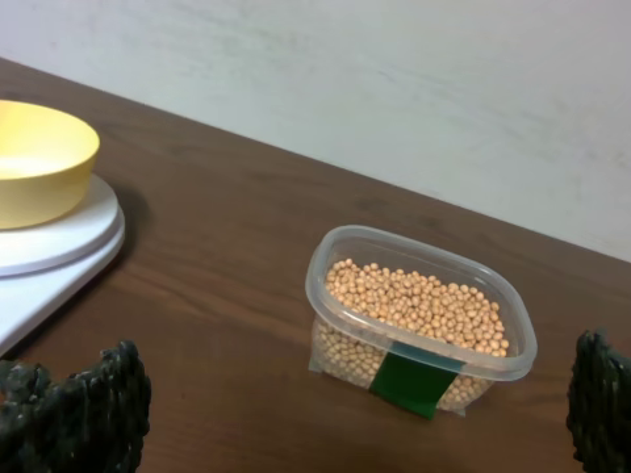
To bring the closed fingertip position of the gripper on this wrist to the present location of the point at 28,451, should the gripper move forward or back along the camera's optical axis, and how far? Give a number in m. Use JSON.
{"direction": "back", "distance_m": 0.026}

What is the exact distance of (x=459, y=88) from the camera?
1.761 ft

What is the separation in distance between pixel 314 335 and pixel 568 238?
49.8cm

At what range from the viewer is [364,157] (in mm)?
605

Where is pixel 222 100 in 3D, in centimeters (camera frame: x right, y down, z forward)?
(-12.7, -18.9, 60.2)

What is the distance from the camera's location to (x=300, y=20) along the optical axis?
20.99 inches

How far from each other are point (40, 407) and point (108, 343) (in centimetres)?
23.7

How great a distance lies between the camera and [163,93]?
0.612 meters

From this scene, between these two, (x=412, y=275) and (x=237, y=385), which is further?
(x=412, y=275)

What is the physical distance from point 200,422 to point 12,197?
0.173 meters

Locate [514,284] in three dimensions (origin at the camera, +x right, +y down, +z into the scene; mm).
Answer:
(224, 54, 463)

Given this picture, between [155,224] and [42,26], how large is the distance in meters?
0.395

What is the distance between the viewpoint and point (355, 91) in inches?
22.15

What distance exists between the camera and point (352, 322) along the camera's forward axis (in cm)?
25.1

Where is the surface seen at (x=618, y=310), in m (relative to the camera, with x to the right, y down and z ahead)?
(0.351, 0.086, 0.463)

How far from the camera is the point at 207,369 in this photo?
286mm

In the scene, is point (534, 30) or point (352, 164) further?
point (352, 164)

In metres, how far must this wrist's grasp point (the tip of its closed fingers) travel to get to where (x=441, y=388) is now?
0.198

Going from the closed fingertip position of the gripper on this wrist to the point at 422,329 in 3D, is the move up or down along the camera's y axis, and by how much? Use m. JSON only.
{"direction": "down", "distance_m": 0.026}

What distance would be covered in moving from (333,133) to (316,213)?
0.534 feet

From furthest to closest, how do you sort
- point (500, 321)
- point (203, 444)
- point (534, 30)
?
point (534, 30)
point (500, 321)
point (203, 444)

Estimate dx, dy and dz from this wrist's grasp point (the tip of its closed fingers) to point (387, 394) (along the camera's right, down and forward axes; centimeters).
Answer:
(4.2, 7.5, 19.6)

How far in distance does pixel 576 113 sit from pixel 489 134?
11.1 centimetres

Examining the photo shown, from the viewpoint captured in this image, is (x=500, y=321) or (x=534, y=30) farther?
(x=534, y=30)

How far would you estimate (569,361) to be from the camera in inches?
14.49

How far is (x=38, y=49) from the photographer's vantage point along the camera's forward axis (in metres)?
0.612

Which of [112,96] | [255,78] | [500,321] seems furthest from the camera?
[112,96]
